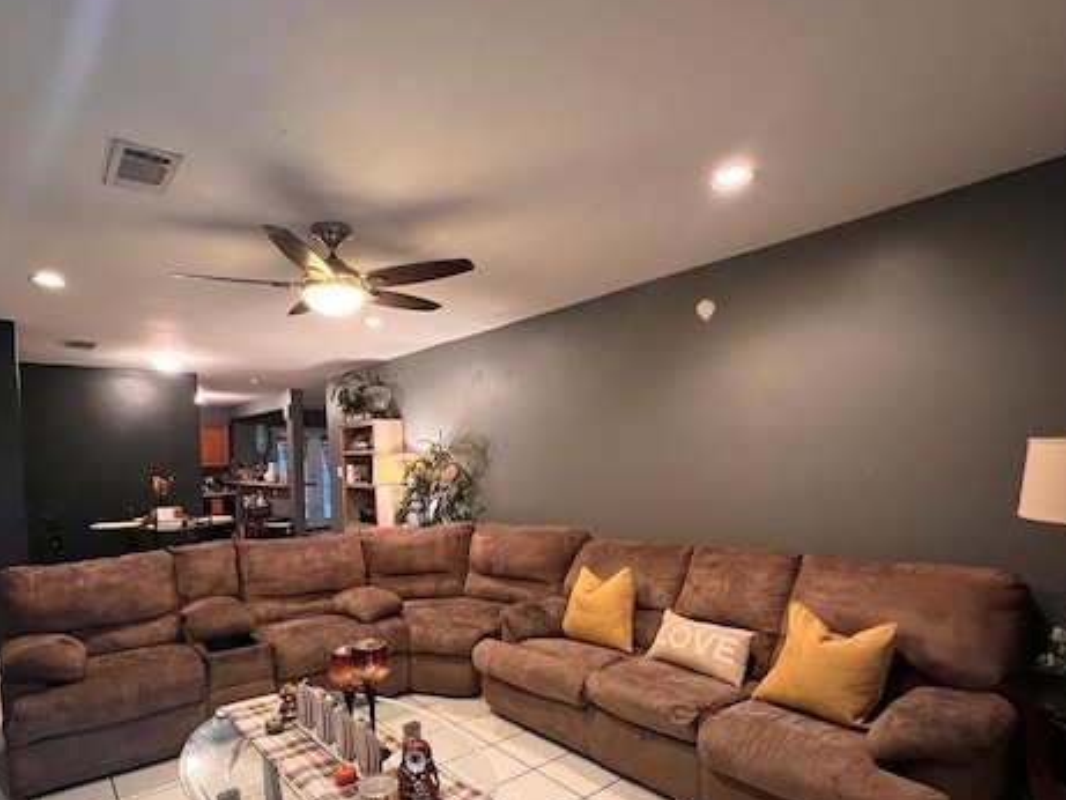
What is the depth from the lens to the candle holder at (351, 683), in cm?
207.8
